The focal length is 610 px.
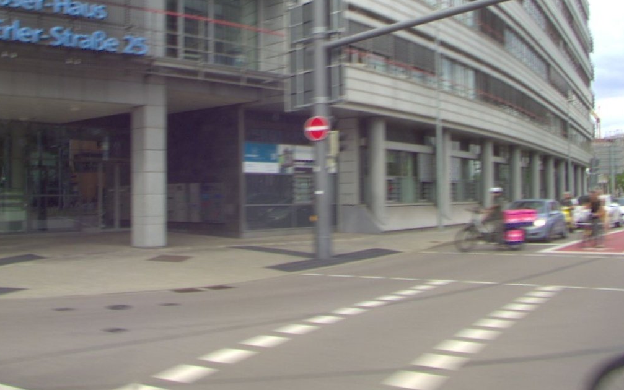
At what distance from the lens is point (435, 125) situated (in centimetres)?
2683

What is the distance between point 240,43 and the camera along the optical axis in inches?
807

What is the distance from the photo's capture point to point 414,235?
77.1 feet

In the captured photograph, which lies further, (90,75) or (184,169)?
(184,169)

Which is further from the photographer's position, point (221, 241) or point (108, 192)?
point (108, 192)

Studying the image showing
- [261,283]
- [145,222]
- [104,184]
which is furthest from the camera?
[104,184]

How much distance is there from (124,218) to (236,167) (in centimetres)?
651

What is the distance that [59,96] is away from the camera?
15.0 meters

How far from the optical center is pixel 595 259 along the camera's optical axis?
53.2ft

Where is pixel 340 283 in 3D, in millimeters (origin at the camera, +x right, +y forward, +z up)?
(523, 12024, -1643)

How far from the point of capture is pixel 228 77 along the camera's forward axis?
60.9ft

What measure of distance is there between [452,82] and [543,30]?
19302mm

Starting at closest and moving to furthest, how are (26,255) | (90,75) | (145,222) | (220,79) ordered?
(26,255) → (90,75) → (145,222) → (220,79)

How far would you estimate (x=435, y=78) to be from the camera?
87.6 ft

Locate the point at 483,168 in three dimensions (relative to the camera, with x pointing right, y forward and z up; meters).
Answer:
(8.81, 33.45, 1.36)

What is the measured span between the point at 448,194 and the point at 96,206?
15490 mm

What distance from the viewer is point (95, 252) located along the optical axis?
50.9ft

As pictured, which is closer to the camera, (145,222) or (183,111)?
(145,222)

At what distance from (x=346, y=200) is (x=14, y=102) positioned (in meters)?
12.7

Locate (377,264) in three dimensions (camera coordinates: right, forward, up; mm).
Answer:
(1576, 15673, -1649)

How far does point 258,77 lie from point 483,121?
51.9ft

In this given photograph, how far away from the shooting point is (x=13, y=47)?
44.2 ft

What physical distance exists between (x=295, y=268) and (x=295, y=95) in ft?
18.0
